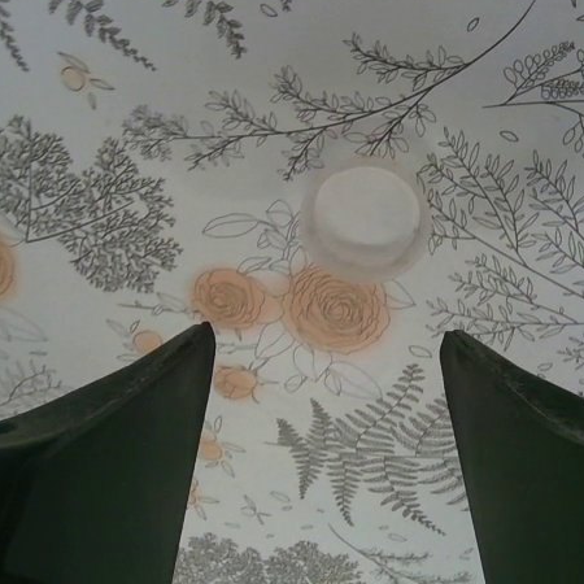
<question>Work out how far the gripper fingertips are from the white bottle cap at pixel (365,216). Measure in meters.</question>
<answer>roughly 0.045 m</answer>
